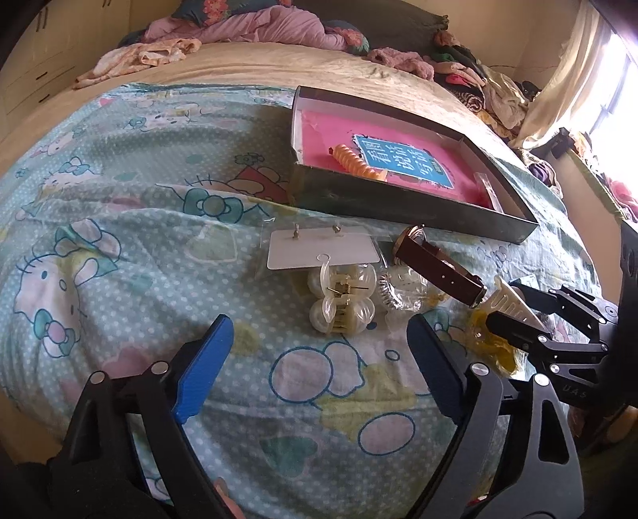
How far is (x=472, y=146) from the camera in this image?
1.086 ft

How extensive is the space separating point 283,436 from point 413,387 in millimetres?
80

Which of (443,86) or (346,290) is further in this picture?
(443,86)

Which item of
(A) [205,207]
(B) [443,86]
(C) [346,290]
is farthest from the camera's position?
(B) [443,86]

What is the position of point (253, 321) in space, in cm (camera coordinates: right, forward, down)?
(-3.5, 12.5, 3.6)

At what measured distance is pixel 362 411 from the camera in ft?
0.36

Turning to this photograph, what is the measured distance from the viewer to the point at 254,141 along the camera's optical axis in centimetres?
22.5

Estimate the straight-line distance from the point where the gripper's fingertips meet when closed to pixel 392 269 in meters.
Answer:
0.06

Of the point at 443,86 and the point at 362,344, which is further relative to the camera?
the point at 443,86

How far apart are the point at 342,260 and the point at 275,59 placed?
2.586 feet

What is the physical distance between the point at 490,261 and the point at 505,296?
0.196 feet

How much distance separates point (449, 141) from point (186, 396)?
469mm

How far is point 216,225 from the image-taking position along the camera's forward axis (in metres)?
0.15

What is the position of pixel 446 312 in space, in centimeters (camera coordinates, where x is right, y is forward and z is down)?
(9.3, 16.0, 4.2)

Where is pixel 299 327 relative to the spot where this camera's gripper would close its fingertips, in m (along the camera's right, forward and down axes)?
(-0.010, 0.000, 0.005)

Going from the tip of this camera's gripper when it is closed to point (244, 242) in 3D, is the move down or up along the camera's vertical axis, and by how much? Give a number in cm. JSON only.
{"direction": "up", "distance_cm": 4.3}

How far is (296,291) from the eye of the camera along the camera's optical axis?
0.466ft

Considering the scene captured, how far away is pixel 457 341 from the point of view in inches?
5.93

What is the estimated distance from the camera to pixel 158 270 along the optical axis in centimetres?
12.6

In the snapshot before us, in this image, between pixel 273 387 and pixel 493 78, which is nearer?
pixel 273 387

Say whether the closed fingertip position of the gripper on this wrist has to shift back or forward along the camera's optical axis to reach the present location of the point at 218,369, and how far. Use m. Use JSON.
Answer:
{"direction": "back", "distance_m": 0.043}

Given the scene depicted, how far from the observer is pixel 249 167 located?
204 mm

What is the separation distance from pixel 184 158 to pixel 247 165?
6.6cm

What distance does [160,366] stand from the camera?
0.218 feet

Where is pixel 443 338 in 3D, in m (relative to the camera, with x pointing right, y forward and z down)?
(0.088, 0.150, 0.059)

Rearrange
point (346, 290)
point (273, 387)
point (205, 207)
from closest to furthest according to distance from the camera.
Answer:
1. point (273, 387)
2. point (346, 290)
3. point (205, 207)

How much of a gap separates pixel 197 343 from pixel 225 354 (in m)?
0.02
